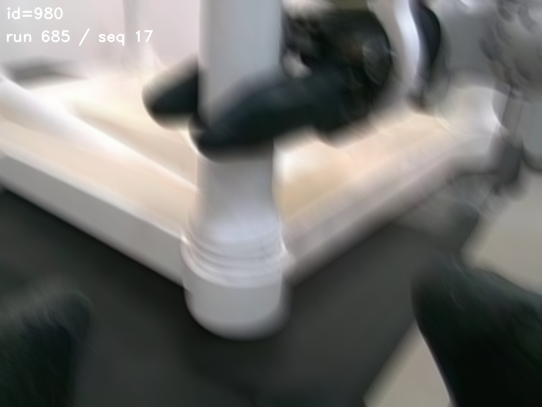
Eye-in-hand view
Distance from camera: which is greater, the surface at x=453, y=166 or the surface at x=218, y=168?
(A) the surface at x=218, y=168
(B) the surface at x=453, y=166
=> (B) the surface at x=453, y=166
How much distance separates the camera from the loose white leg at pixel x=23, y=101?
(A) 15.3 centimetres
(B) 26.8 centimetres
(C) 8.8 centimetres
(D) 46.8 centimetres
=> (D) 46.8 centimetres
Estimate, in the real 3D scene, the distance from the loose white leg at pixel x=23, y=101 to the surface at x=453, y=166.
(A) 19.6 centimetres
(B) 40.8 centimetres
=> (B) 40.8 centimetres
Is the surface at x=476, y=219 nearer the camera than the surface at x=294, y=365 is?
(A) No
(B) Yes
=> (A) No
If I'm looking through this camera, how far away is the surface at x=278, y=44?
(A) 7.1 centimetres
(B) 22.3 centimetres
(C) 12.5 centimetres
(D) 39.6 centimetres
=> (B) 22.3 centimetres
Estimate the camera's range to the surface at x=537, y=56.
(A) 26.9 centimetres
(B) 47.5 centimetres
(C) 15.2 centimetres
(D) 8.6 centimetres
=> (A) 26.9 centimetres
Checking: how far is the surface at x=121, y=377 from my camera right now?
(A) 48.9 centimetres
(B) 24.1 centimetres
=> (B) 24.1 centimetres
